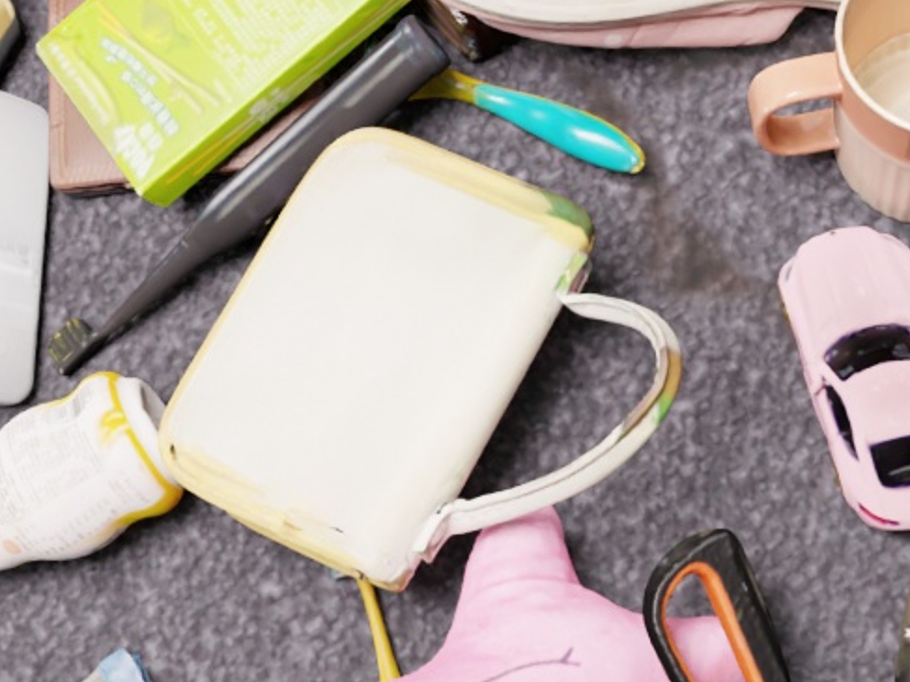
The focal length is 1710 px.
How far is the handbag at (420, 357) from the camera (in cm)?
65.3
